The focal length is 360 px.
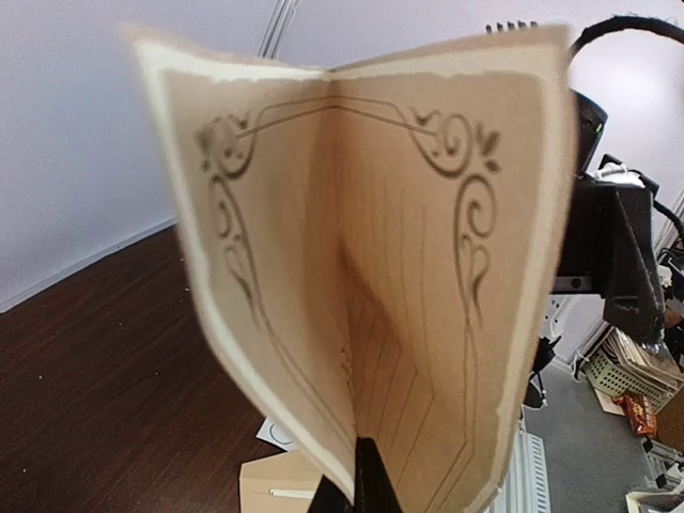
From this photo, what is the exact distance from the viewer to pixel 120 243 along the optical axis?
572mm

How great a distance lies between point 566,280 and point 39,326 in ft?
1.882

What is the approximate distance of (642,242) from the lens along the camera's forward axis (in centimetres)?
11.1

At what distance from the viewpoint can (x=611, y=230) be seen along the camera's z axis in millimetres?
142

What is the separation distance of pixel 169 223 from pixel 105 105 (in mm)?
311

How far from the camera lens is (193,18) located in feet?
1.578

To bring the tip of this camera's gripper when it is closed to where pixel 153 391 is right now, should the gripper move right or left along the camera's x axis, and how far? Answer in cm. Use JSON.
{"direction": "left", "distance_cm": 24.0}

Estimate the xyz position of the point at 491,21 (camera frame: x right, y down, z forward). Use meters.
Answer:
(0.288, -0.507, 0.588)

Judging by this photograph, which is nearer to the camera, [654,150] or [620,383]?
[654,150]

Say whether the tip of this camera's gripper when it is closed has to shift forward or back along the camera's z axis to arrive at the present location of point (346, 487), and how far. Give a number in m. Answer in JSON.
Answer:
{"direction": "back", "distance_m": 0.025}

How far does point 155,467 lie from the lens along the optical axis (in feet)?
0.975

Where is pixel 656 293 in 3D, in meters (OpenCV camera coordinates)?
(0.102, 0.009, 0.091)

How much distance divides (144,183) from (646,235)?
2.342ft

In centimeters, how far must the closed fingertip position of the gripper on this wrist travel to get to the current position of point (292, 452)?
31.3

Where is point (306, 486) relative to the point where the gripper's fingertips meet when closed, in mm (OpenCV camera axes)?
(-51, 190, 254)

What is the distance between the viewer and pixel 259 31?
2.198 feet

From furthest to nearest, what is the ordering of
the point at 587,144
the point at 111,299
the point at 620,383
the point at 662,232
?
the point at 620,383 → the point at 662,232 → the point at 111,299 → the point at 587,144

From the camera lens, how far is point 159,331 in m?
0.453

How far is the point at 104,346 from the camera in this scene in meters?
0.388

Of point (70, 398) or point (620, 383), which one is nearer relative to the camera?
point (70, 398)

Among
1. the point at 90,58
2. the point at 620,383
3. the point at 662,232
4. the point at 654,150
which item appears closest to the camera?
the point at 90,58

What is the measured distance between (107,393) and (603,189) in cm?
48.8

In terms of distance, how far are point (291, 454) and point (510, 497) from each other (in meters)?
0.326

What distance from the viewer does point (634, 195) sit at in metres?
0.127

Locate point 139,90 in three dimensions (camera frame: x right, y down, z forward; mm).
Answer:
(-343, -287, 466)

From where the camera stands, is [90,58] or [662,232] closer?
[90,58]

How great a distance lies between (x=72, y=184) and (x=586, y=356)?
1.143 metres
